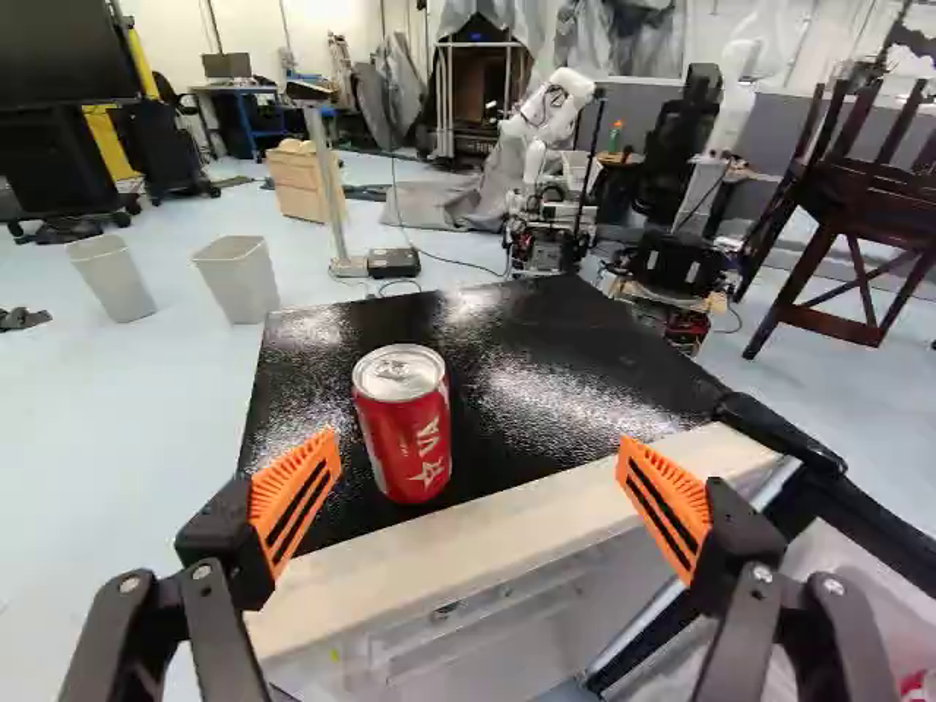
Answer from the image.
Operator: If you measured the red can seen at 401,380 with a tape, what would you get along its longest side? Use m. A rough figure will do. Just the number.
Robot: 0.11
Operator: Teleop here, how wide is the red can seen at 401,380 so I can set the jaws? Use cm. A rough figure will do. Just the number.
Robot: 5
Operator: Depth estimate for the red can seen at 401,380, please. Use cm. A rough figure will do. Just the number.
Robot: 21
